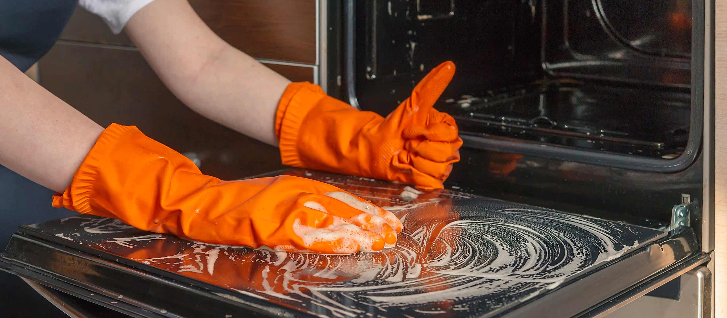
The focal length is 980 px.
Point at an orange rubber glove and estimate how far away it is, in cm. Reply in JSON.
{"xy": [219, 202], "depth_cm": 87.9}
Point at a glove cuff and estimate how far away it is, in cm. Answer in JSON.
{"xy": [91, 173], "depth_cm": 88.6}
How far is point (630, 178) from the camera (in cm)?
100.5
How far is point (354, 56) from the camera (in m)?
1.20
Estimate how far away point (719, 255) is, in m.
0.96
